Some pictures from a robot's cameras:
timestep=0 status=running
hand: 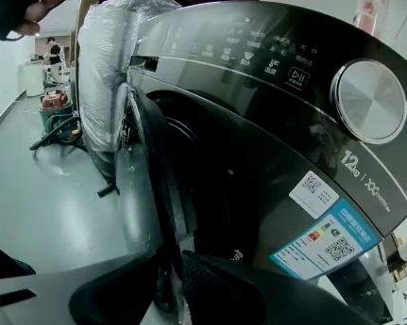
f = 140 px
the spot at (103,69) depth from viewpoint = 0.522 m.
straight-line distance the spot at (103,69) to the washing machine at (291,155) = 0.800 m.
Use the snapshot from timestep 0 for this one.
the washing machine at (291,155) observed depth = 0.134 m.
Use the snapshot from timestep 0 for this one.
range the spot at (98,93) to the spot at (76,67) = 0.849 m.
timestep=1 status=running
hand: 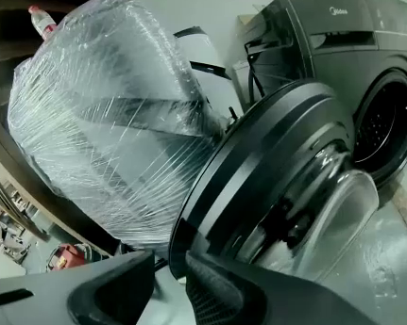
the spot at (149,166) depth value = 0.350 m.
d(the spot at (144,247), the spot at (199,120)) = 0.625 m.
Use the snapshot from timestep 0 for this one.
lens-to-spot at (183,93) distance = 0.208 m.
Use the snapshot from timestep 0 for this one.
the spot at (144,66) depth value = 0.273 m.
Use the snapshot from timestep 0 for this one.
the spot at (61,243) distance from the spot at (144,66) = 0.909 m.
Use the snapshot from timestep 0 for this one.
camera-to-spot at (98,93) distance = 0.573 m.
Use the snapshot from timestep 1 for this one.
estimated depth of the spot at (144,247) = 0.579 m.
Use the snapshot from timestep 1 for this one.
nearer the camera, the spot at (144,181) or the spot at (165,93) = The spot at (165,93).
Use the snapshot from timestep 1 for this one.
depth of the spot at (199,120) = 0.372 m.
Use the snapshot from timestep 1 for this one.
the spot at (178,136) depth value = 0.342 m.
